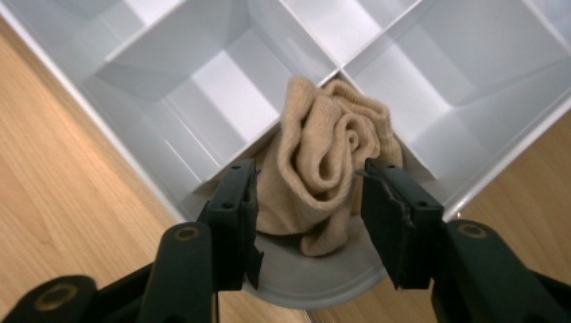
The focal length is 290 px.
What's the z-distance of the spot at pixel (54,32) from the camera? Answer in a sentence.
The spot at pixel (54,32) appears at a camera distance of 11.4 cm.
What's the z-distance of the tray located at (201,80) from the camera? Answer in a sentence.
The tray located at (201,80) appears at a camera distance of 17.0 cm.
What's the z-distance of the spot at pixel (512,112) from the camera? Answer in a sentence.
The spot at pixel (512,112) appears at a camera distance of 12.2 cm.
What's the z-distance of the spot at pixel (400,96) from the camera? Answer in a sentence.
The spot at pixel (400,96) appears at a camera distance of 17.3 cm.
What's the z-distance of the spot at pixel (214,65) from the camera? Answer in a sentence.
The spot at pixel (214,65) appears at a camera distance of 17.1 cm.
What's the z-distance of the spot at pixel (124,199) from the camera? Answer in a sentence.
The spot at pixel (124,199) appears at a camera distance of 16.9 cm.
